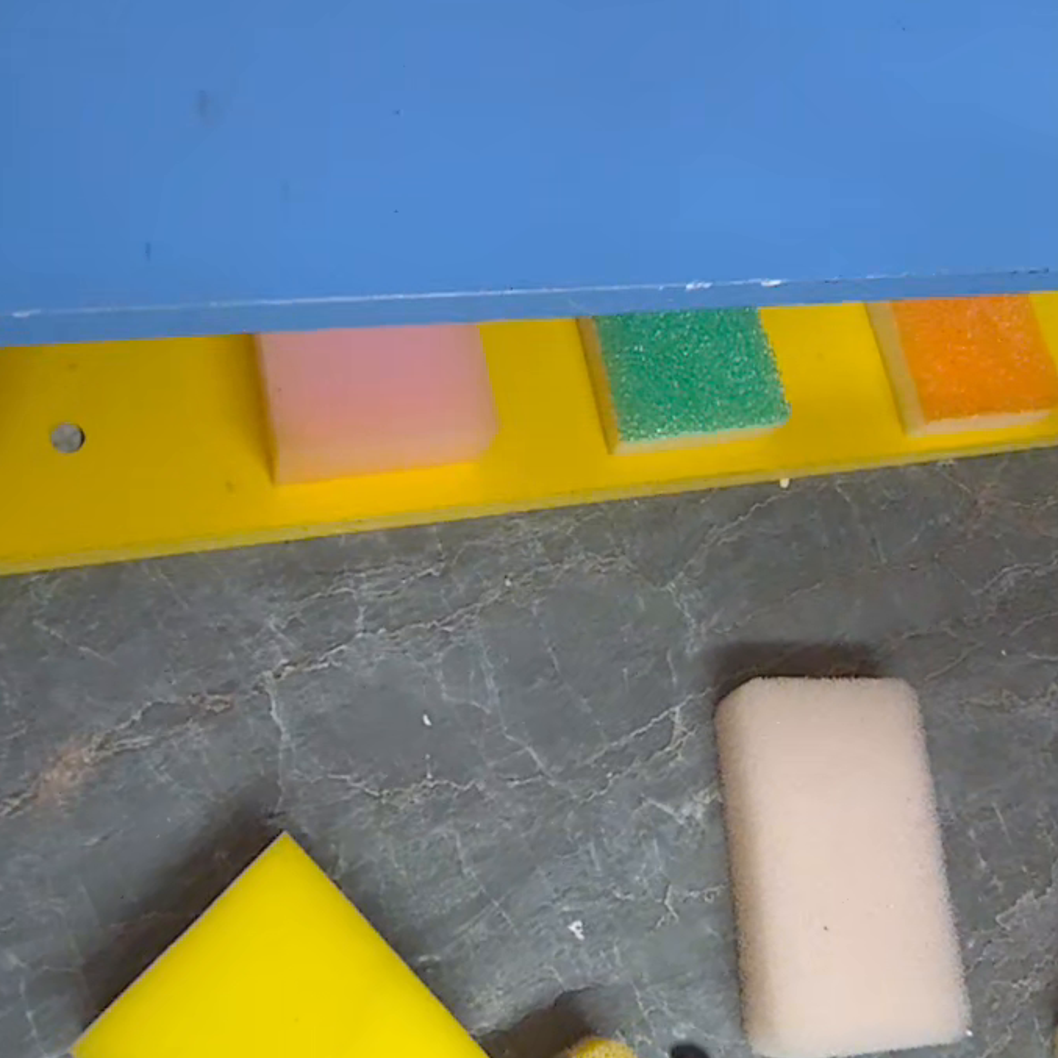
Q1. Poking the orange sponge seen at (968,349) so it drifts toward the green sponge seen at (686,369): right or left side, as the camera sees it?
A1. right

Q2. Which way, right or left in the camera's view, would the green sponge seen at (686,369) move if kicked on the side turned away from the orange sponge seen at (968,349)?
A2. right

